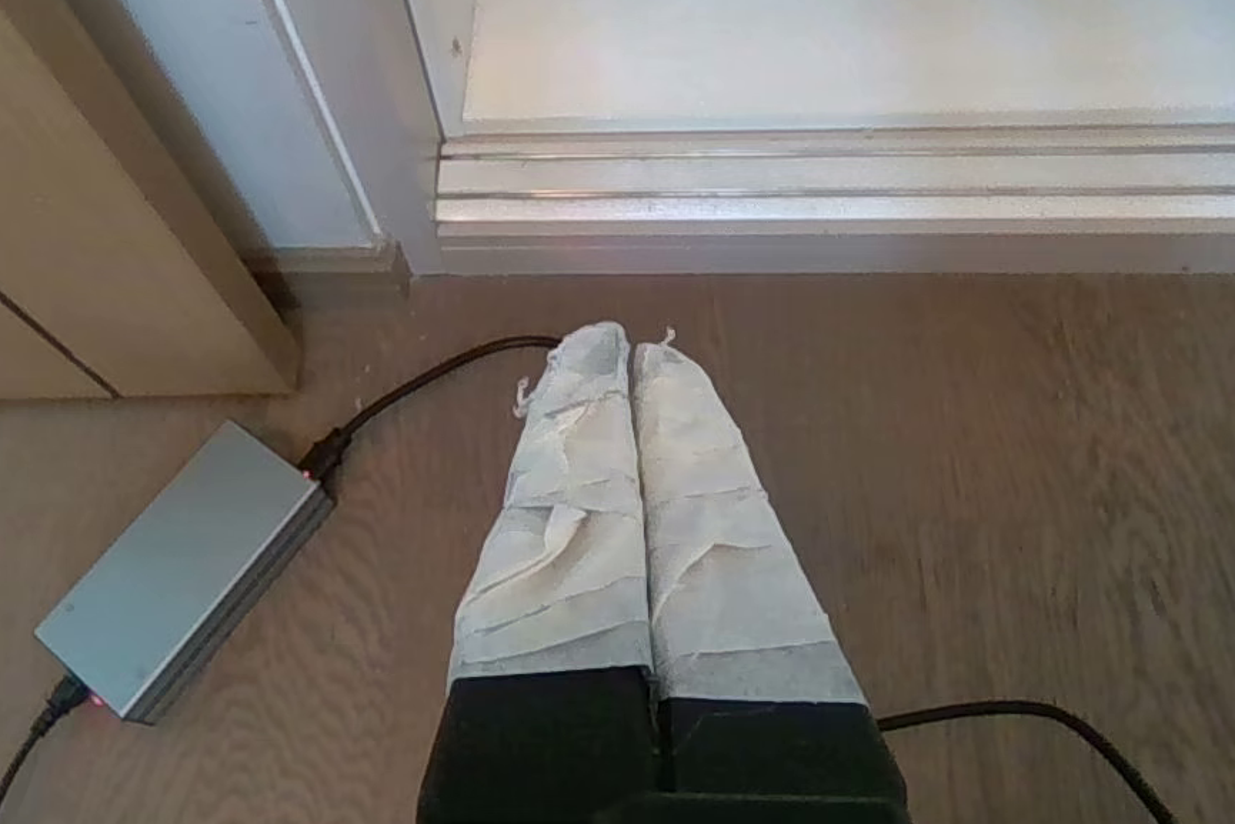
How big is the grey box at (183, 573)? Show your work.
Actual size ≈ 20.4 cm
Opposite edges: (87, 683), (283, 461)
Apparent size = sqrt((283 - 87)^2 + (683 - 461)^2) = 296 px
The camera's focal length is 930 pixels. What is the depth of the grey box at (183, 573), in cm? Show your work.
Distance = focal length * actual size / apparent size = 930 * 20.4 / 296 = 64.1 cm
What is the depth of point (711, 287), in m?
0.811
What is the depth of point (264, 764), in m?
0.666
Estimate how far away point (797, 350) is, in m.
0.780
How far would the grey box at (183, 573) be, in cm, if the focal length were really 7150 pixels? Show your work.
Distance = focal length * actual size / apparent size = 7150 * 20.4 / 296 = 492.8 cm
